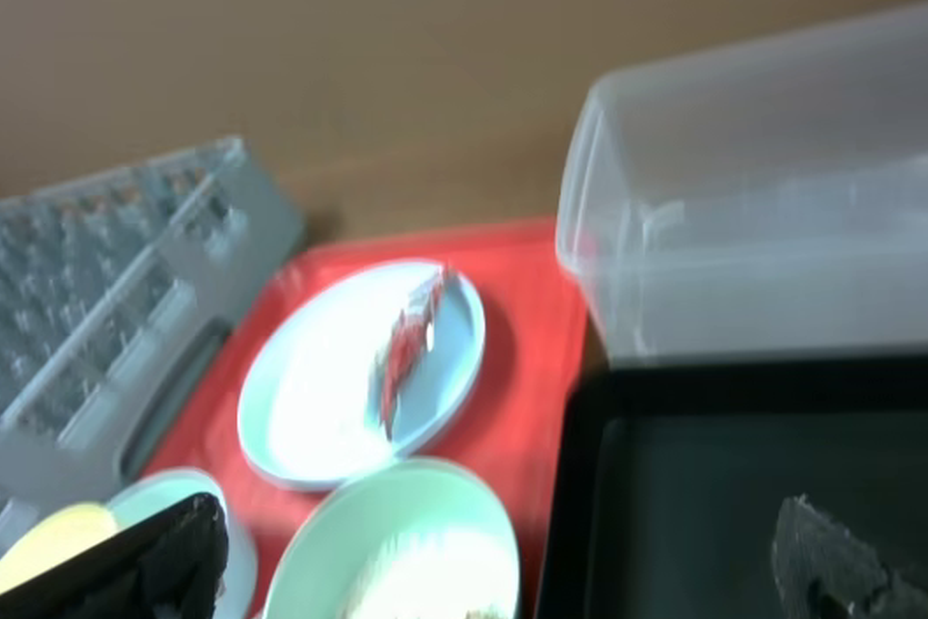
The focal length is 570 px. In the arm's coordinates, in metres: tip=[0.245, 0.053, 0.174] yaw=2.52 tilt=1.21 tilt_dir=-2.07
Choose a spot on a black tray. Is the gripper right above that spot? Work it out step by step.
Black tray: pixel (916, 440)
Where the gripper would land: below the picture
Offset right in the picture ≈ 0.138 m
Offset up in the picture ≈ 0.096 m
Picture right, in the arm's axes = (cos(yaw), sin(yaw)) = (cos(2.52), sin(2.52)) = (-0.813, 0.582)
Picture up, in the arm's axes = (-sin(yaw), cos(yaw)) = (-0.582, -0.813)
Move = offset right × picture right + offset up × picture up = 0.138 × (-0.813, 0.582) + 0.096 × (-0.582, -0.813) = (-0.168, 0.002) m
Goal = tip + move = (0.245, 0.053) + (-0.168, 0.002) = (0.077, 0.055) m
Distance to move = √((-0.168)² + 0.002²) = 0.168 m
Lined up (within 0.02 m)? 0.168 ≥ 0.02, so no
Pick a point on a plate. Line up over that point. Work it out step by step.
Plate: pixel (315, 444)
Where the gripper would land: below the picture
Offset right in the picture ≈ -0.187 m
Offset up in the picture ≈ 0.155 m
Picture right, in the arm's axes = (cos(yaw), sin(yaw)) = (cos(2.52), sin(2.52)) = (-0.813, 0.582)
Picture up, in the arm's axes = (-sin(yaw), cos(yaw)) = (-0.582, -0.813)
Move = offset right × picture right + offset up × picture up = -0.187 × (-0.813, 0.582) + 0.155 × (-0.582, -0.813) = (0.062, -0.235) m
Goal = tip + move = (0.245, 0.053) + (0.062, -0.235) = (0.307, -0.182) m
Distance to move = √(0.062² + (-0.235)²) = 0.243 m
Lined up to begin with (within 0.02 m)? 0.243 ≥ 0.02, so no
